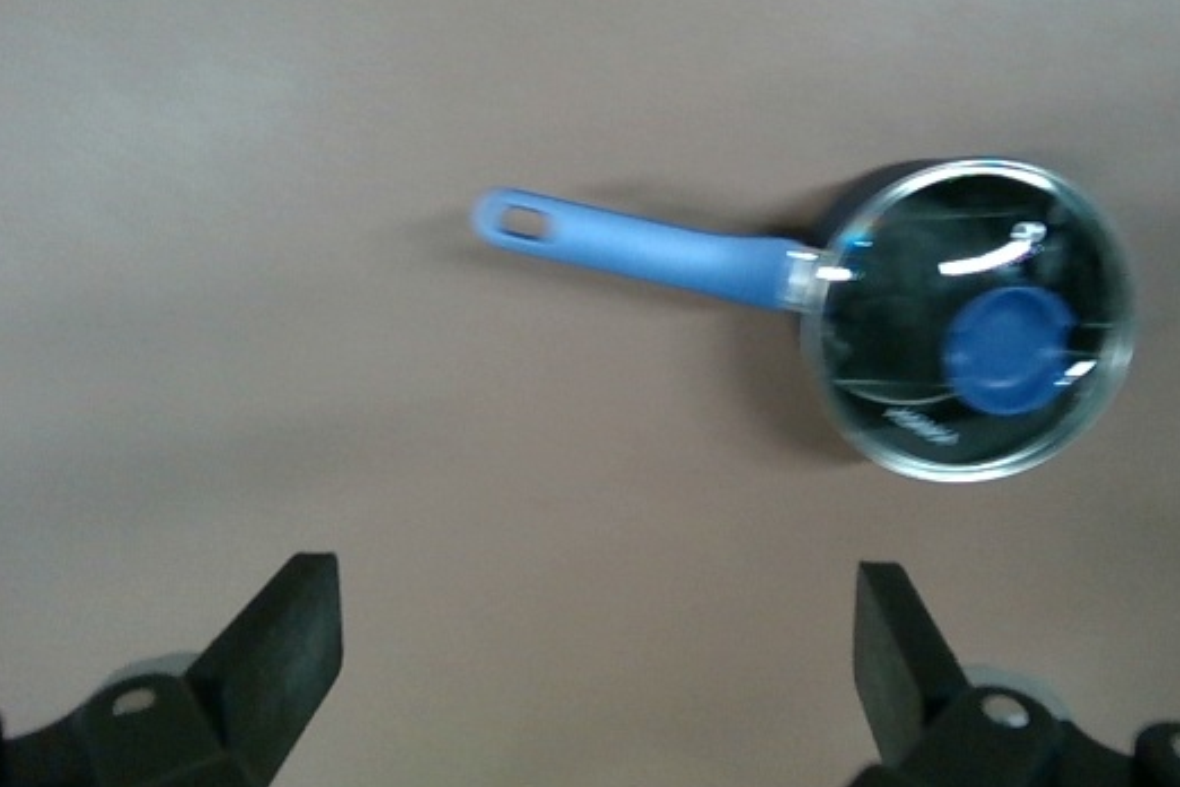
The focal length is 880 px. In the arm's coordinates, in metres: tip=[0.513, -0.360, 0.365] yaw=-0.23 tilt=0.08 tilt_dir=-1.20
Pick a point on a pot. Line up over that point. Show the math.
Pot: at (975, 320)
Spot straight below the gripper: (608, 287)
Error right in the image ≈ 0.172 m
Error up in the image ≈ 0.000 m
Image right, in the arm's axes = (cos(yaw), sin(yaw)) = (cos(-0.23), sin(-0.23)) = (0.974, -0.228)
Image up, in the arm's axes = (-sin(yaw), cos(yaw)) = (0.228, 0.974)
Move = error right × image right + error up × image up = 0.172 × (0.974, -0.228) + 0.000 × (0.228, 0.974) = (0.168, -0.039) m
Goal = tip + move = (0.513, -0.360) + (0.168, -0.039) = (0.681, -0.399) m
Distance to move = √(0.168² + (-0.039)²) = 0.172 m
Lined up before moving (within 0.02 m)? 0.172 ≥ 0.02, so no
